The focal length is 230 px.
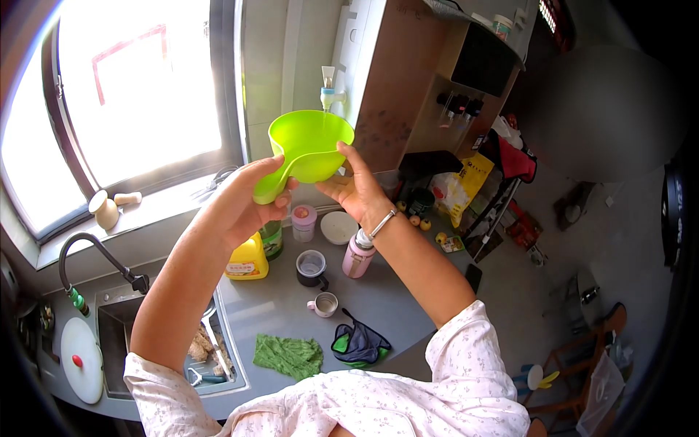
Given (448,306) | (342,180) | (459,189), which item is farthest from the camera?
(459,189)

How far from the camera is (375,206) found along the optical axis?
329 mm

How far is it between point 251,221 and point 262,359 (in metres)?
0.492

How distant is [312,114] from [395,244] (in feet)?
0.984

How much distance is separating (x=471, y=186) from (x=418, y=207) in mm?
251

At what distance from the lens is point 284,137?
1.380 feet

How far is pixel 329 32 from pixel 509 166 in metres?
0.708

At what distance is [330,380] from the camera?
1.089ft

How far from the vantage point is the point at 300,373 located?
49.9cm

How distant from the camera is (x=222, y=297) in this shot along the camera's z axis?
625mm

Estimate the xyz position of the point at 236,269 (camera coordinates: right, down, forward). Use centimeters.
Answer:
(-30.0, 15.9, 59.4)

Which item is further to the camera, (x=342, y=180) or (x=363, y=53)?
(x=342, y=180)

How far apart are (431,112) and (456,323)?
454 millimetres

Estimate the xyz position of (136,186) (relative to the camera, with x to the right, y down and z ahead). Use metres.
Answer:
(-0.779, -0.109, 0.589)

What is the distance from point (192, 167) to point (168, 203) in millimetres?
161

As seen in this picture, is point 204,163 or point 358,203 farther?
point 204,163

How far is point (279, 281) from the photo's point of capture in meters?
1.137

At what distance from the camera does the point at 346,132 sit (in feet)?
1.383

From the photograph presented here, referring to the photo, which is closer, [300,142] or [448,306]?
[448,306]

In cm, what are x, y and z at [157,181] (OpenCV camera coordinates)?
(-67.7, -12.5, 62.2)

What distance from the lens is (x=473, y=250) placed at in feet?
6.332

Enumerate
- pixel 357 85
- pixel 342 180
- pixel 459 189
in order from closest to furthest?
pixel 357 85, pixel 342 180, pixel 459 189

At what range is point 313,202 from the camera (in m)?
0.862
